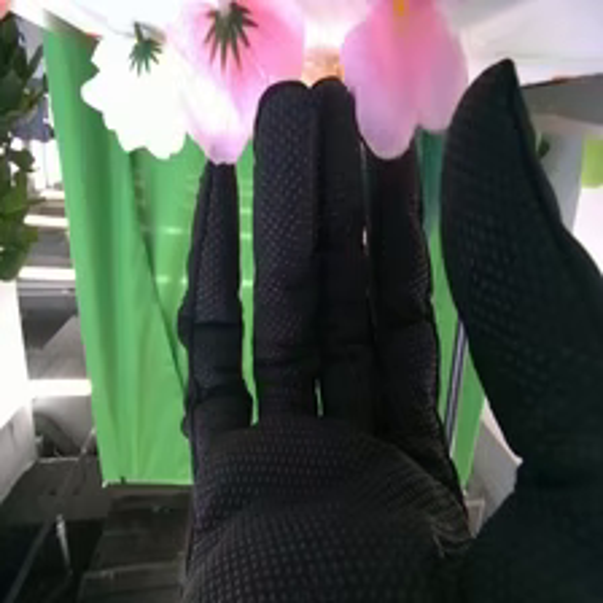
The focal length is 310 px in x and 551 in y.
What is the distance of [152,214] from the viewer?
109.1 centimetres

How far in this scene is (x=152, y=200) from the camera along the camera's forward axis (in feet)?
3.545

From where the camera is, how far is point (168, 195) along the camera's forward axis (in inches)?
42.92
